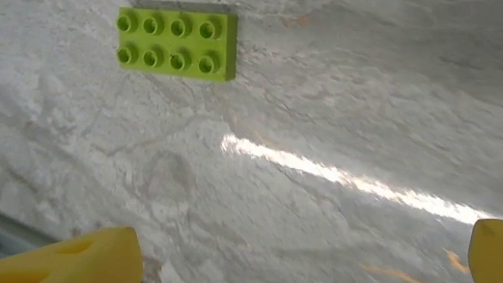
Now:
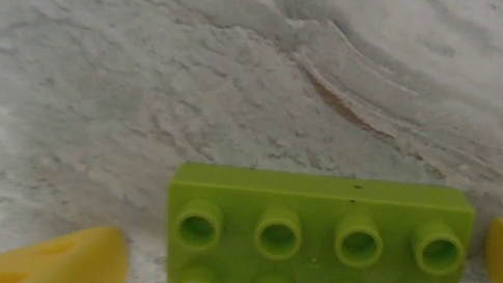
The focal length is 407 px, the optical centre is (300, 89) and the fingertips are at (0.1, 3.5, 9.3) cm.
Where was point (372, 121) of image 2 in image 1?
out of view
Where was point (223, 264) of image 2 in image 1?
[135, 44]
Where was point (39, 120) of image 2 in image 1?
out of view
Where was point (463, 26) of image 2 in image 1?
out of view
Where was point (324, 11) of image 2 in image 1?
out of view
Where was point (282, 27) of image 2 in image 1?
out of view
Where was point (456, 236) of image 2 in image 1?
[211, 23]
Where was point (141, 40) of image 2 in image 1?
out of view
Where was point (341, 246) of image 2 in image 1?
[170, 28]
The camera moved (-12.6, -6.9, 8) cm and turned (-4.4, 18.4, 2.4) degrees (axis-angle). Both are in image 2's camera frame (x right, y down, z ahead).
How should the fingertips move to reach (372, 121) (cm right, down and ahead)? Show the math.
Same point in image 1: out of view, so can't triangulate
Depth by eye ≈ 8.8 cm
Right of the camera = (x - centre x) × depth / focal length = (372 - 300) × 8.8 / 407 = 1.6 cm
Down from the camera = (y - centre y) × depth / focal length = (121 - 89) × 8.8 / 407 = 0.7 cm
Offset = (right, down, depth) - fingertips = (1.6, 0.7, 8.8) - (0.1, 3.5, 9.3) = (1.5, -2.8, -0.5) cm
Between the fingers? no
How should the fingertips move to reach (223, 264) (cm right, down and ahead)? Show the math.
Same point in image 1: (135, 44)
Lens distortion: small
Without the rotation = (135, 44) rotated by (4.4, -18.4, -2.4) degrees = (-54, 10)
Shift in x = -54 - 223 = -277 px
Pixels from centre = -54 - 300 = -354 px
Depth = (focal length × move right - pixels from centre × move ahead) / shift = (407 × (-12.6) - (-354) × 8) / (-277) = (-5128.2 - (-2832)) / (-277) = -2296.2 / (-277) = 8.3 cm
Right of the camera = (x - centre x) × depth / focal length = (223 - 300) × 8.3 / 407 = -1.6 cm
Down from the camera = (y - centre y) × depth / focal length = (264 - 89) × 8.3 / 407 = 3.6 cm
Offset = (right, down, depth) - fingertips = (-1.6, 3.6, 8.3) - (0.1, 3.5, 9.3) = (-1.7, 0.1, -1.0) cm
Between the fingers? yes
